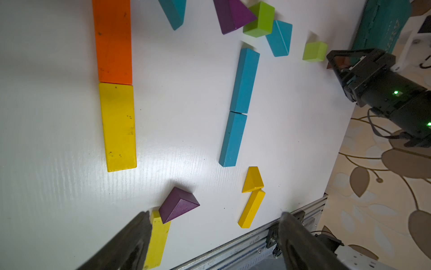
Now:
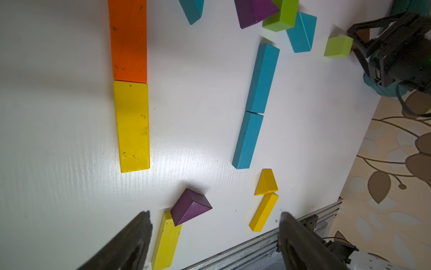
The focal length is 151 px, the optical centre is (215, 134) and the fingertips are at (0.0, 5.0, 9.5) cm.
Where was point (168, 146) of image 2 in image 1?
[154, 145]
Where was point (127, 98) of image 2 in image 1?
[113, 99]
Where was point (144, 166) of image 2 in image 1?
[130, 166]
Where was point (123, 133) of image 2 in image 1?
[109, 133]
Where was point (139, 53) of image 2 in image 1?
[124, 57]
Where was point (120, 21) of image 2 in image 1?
[105, 26]
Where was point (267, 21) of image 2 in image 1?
[247, 27]
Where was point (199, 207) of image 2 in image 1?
[186, 204]
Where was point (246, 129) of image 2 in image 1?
[231, 128]
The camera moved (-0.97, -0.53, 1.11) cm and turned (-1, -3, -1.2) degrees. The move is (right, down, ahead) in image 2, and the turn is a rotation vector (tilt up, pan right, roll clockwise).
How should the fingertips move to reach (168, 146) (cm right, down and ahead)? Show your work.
Same point in image 1: (154, 145)
Lens distortion: small
Without the rotation = (154, 145) rotated by (1, 3, 1.2) degrees = (163, 141)
Parallax in x = 163 - 168 = -5 px, too small to triangulate
Depth by eye ≈ 19.6 cm
Right of the camera ≈ -6.1 cm
Down from the camera ≈ 1.4 cm
From the fingertips = (right, down, depth) - fingertips = (-6.1, 1.4, 19.6) - (0.0, 5.0, 9.5) = (-6.1, -3.6, 10.1) cm
Is that point where the fingertips would close? no
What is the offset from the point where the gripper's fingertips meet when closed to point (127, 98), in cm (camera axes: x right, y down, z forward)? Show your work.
Same point in image 1: (113, 99)
Lens distortion: small
Without the rotation = (113, 99) rotated by (1, 3, 1.2) degrees = (124, 95)
Parallax in x = 124 - 127 = -3 px, too small to triangulate
Depth by eye ≈ 14.7 cm
Right of the camera ≈ -8.6 cm
Down from the camera ≈ -3.3 cm
From the fingertips = (right, down, depth) - fingertips = (-8.6, -3.3, 14.7) - (0.0, 5.0, 9.5) = (-8.6, -8.3, 5.2) cm
Is that point where the fingertips would close? no
